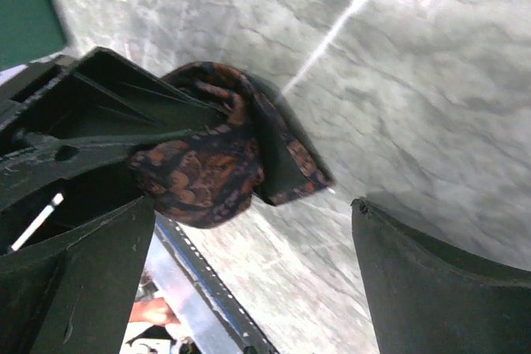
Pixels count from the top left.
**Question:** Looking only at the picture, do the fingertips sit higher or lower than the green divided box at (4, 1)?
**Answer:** lower

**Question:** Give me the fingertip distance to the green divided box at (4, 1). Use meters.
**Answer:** 0.400

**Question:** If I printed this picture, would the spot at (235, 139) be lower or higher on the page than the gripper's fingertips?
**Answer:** higher

